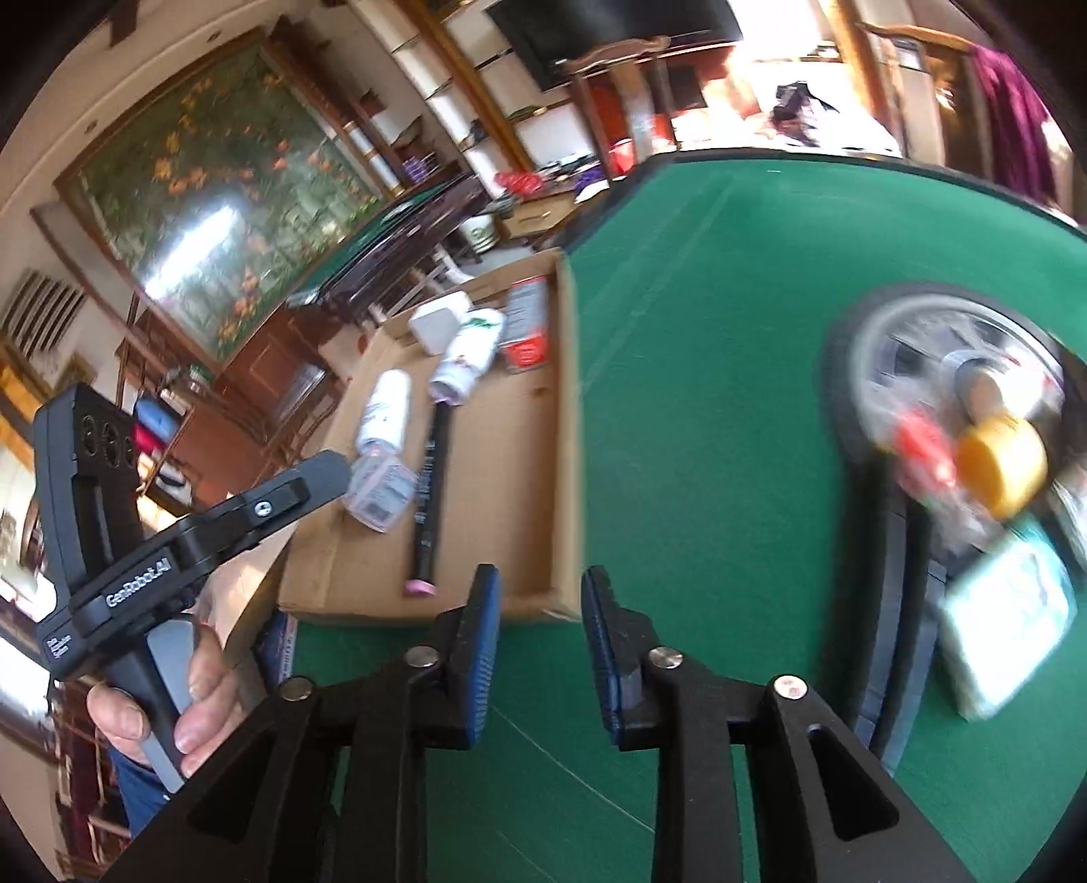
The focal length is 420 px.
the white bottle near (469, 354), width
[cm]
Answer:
About 3.3 cm
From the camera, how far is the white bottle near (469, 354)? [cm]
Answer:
About 28.9 cm
